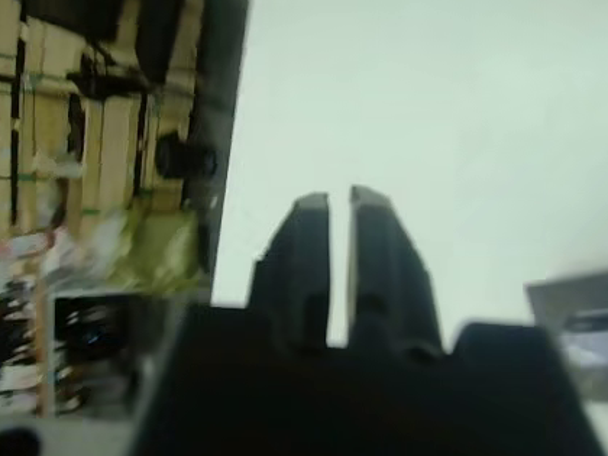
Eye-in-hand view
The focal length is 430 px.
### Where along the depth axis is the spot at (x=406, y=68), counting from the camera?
It's about 317 mm away.

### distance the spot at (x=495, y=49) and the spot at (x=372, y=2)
About 139 mm, straight-line.

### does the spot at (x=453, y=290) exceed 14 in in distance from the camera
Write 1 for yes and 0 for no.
0

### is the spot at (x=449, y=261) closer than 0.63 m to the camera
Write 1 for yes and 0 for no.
1

